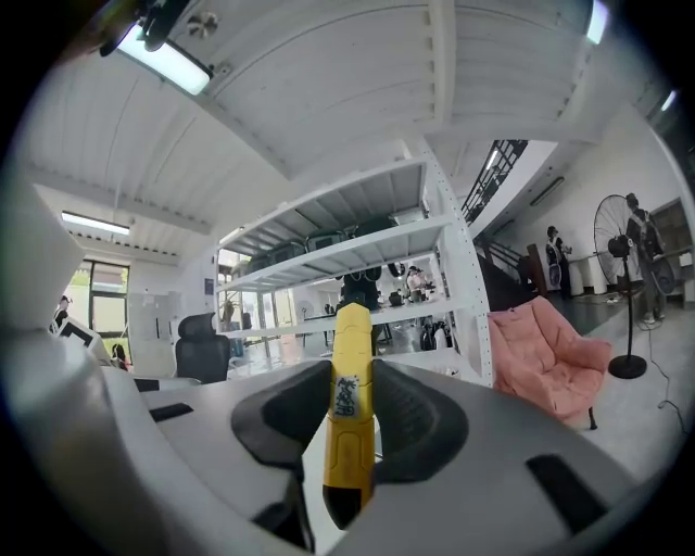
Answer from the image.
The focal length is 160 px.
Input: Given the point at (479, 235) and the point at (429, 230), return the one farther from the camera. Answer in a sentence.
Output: The point at (479, 235) is farther.
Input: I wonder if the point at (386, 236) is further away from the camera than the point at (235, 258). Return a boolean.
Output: false
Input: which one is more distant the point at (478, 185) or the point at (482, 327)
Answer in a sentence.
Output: I'd go with the point at (478, 185).
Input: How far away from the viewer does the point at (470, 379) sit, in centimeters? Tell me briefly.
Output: Roughly 70.7 cm.
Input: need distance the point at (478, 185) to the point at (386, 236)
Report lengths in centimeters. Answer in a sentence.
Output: They're about 626.0 cm apart.
